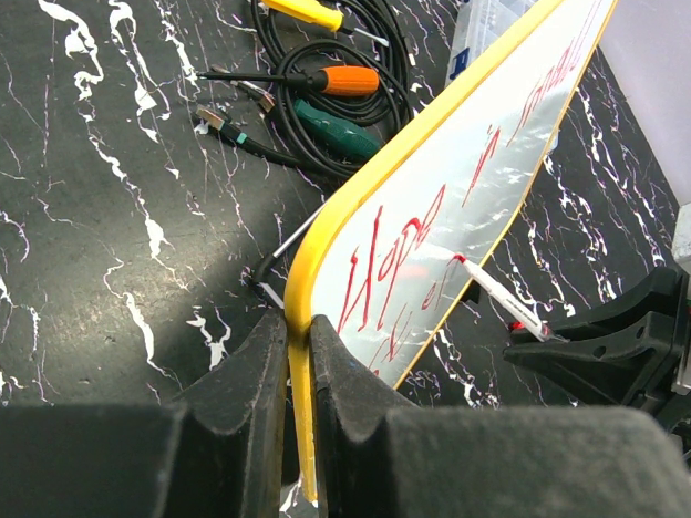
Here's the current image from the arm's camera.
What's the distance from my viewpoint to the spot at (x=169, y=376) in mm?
320

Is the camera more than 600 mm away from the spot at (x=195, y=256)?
No.

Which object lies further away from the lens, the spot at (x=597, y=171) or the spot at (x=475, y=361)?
spot at (x=597, y=171)

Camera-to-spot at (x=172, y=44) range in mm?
380

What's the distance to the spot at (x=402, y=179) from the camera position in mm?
147

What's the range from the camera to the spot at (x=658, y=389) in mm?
293

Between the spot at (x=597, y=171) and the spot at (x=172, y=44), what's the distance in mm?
548

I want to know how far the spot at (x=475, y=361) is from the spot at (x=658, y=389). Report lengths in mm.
185

